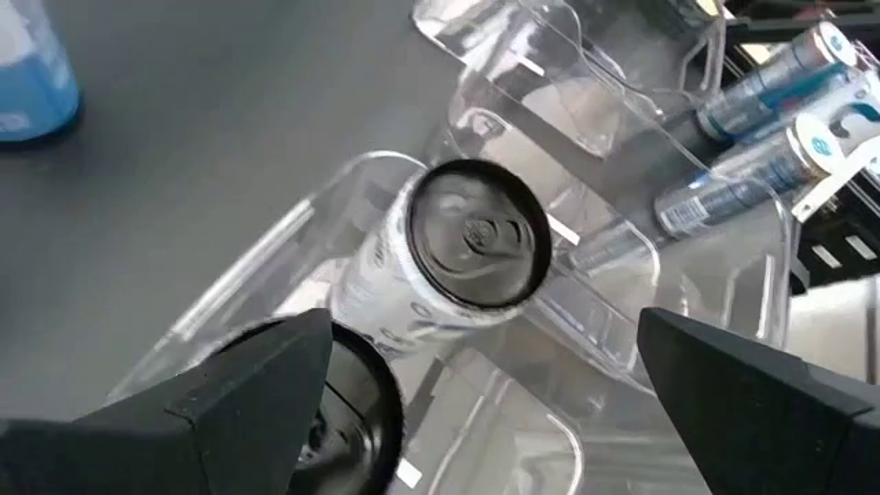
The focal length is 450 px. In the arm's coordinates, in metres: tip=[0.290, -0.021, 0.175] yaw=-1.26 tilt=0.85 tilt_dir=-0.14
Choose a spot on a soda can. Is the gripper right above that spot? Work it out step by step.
Soda can: pixel (444, 274)
Where the gripper would land: (324, 392)
Gap right in the image ≈ -0.002 m
Gap up in the image ≈ 0.020 m
Image right, in the arm's axes = (cos(yaw), sin(yaw)) = (cos(-1.26), sin(-1.26)) = (0.306, -0.952)
Image up, in the arm's axes = (-sin(yaw), cos(yaw)) = (0.952, 0.306)
Move = gap right * image right + gap up * image up = -0.002 * (0.306, -0.952) + 0.020 * (0.952, 0.306) = (0.018, 0.008) m
Goal = tip + move = (0.290, -0.021) + (0.018, 0.008) = (0.308, -0.013) m
Distance to move = sqrt(0.018^2 + 0.008^2) = 0.01970 m
Lined up (within 0.02 m)? 0.01970 < 0.02, so yes
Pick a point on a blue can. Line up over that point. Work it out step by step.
Blue can: pixel (37, 83)
Where the gripper would land: (324, 392)
Gap right in the image ≈ -0.160 m
Gap up in the image ≈ 0.132 m
Image right, in the arm's axes = (cos(yaw), sin(yaw)) = (cos(-1.26), sin(-1.26)) = (0.306, -0.952)
Image up, in the arm's axes = (-sin(yaw), cos(yaw)) = (0.952, 0.306)
Move = gap right * image right + gap up * image up = -0.160 * (0.306, -0.952) + 0.132 * (0.952, 0.306) = (0.077, 0.193) m
Goal = tip + move = (0.290, -0.021) + (0.077, 0.193) = (0.367, 0.172) m
Distance to move = sqrt(0.077^2 + 0.193^2) = 0.208 m
Lined up before the move (within 0.02 m)? 0.208 >= 0.02, so no
